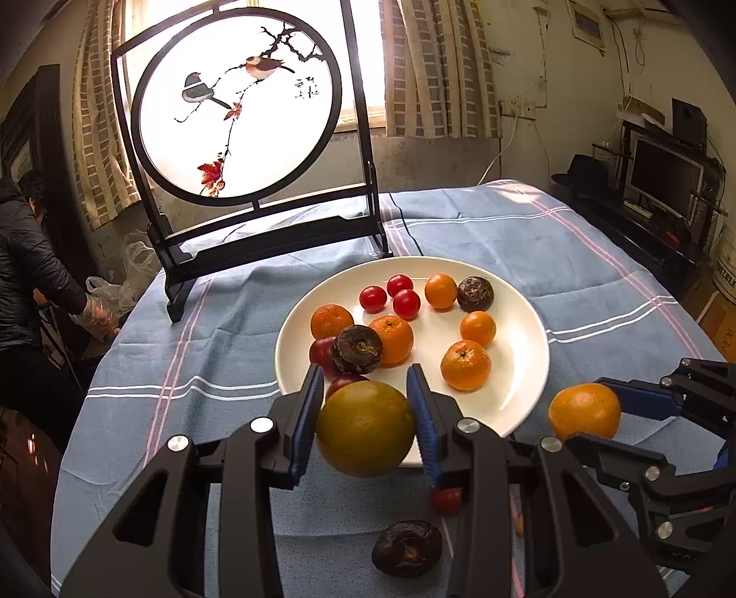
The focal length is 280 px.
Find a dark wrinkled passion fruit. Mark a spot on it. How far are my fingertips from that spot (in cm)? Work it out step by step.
Where the fingertips would meet: at (363, 376), depth ≈ 13.1 cm
Dark wrinkled passion fruit: at (359, 347), depth ≈ 21.8 cm
Ahead = object depth − fingertip depth = 21.8 − 13.1 = 8.7 cm
Right of the fingertips ≈ -0.4 cm
Down from the fingertips ≈ 0.0 cm
Total distance = √(ahead² + right² + down²) = √(8.7² + (-0.4)² + 0.0²) = 8.7 cm
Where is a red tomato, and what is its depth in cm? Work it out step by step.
Location: (374, 297)
Edges: (363, 308), (383, 289)
Apparent size = √((383 − 363)² + (308 − 289)²) = 28 px
Actual size ≈ 3.1 cm
Depth = focal length × actual size / apparent size = 280 × 3.1 / 28 = 31.0 cm
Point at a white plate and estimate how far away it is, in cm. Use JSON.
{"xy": [509, 393], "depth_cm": 21.0}
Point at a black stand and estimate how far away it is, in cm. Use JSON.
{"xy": [182, 268], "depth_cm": 40.2}
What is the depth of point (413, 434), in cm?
9.5
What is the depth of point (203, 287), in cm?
42.2
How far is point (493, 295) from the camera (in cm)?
29.8
